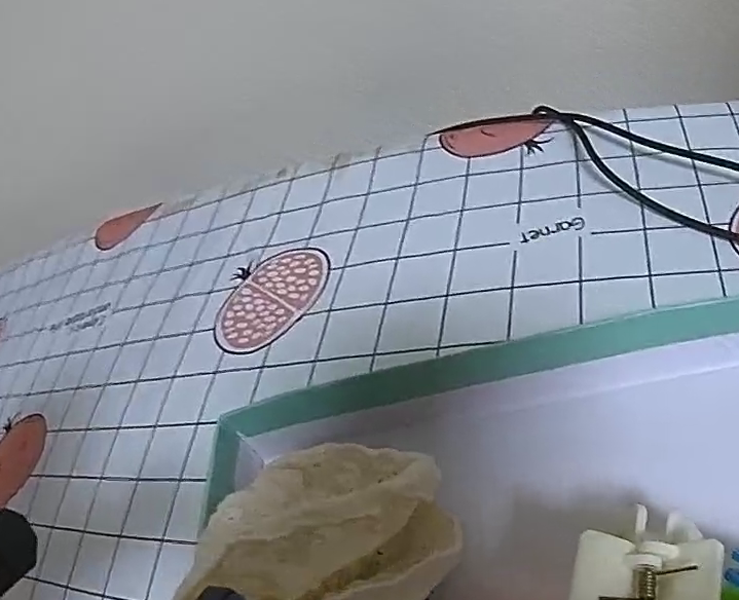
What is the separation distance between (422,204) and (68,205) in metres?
0.374

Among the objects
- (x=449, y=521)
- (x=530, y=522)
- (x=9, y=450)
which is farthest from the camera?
(x=9, y=450)

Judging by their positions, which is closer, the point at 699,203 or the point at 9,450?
the point at 699,203

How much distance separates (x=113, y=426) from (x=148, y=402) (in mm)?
25

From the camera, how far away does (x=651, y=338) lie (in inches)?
7.71

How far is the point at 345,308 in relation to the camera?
0.298m

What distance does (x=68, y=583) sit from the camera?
10.13 inches

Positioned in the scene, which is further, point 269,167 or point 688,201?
point 269,167

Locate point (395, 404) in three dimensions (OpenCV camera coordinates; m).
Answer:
(0.009, 0.037, 0.225)

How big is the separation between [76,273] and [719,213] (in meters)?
0.441

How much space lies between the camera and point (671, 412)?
0.192 m

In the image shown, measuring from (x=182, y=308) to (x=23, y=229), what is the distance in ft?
1.095

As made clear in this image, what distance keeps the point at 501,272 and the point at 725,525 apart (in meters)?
0.147

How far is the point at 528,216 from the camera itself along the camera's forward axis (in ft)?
0.961

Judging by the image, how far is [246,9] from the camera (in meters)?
0.386

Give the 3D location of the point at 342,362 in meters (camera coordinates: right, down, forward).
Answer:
(-0.012, 0.027, 0.275)

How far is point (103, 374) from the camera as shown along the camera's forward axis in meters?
0.352

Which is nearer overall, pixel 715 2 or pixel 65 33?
pixel 715 2

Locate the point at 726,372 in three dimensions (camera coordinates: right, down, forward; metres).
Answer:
(0.123, 0.023, 0.194)

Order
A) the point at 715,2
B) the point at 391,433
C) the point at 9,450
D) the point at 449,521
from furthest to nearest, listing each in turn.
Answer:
the point at 9,450, the point at 715,2, the point at 391,433, the point at 449,521

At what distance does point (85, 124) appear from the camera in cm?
47.4

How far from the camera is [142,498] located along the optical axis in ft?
0.892

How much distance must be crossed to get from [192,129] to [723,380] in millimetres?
404
